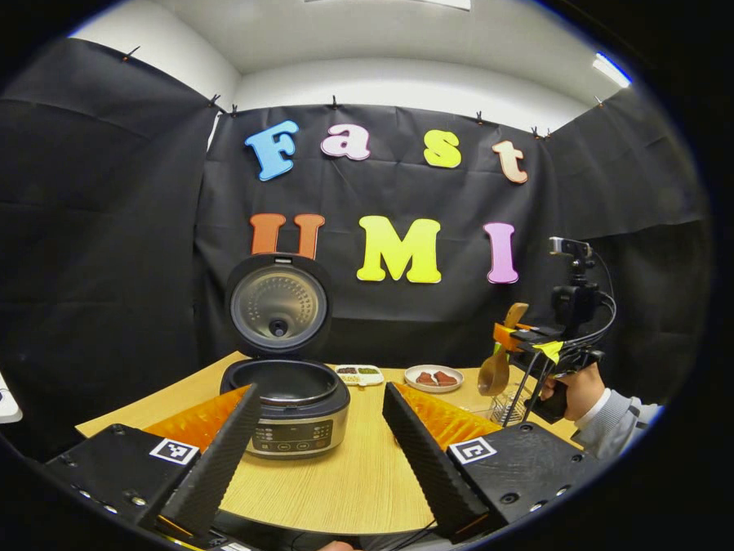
<question>Does point <433, 194> lie farther from the camera than point <261, 348>?</question>
<answer>Yes.</answer>
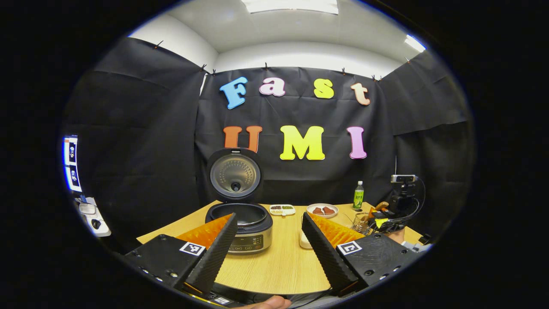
<question>Does point <242, 62> lie farther from the camera than point <380, 143>?</question>
<answer>Yes.</answer>
